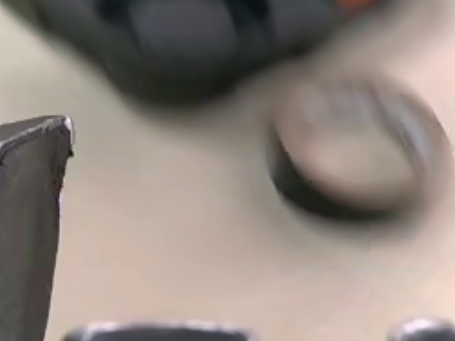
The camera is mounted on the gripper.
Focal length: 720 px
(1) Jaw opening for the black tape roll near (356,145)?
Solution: 2.1 in
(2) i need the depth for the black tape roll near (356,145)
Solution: 8.2 in
